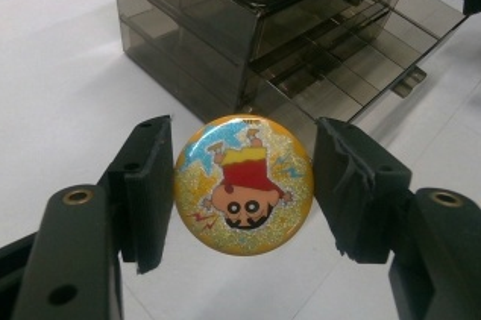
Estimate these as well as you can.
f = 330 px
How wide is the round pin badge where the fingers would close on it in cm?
4.1 cm

